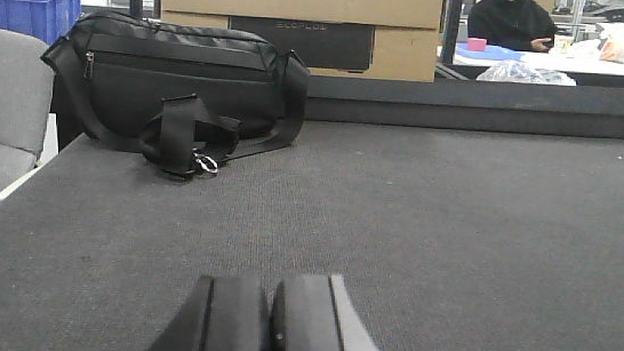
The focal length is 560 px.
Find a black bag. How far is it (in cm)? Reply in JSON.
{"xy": [180, 105], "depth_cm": 65.9}
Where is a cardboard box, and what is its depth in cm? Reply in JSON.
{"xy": [358, 6], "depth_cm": 89.0}
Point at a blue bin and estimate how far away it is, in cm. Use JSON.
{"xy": [42, 10], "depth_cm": 142.3}
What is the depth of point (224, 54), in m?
0.77
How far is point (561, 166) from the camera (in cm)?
76.7
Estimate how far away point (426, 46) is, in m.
0.91
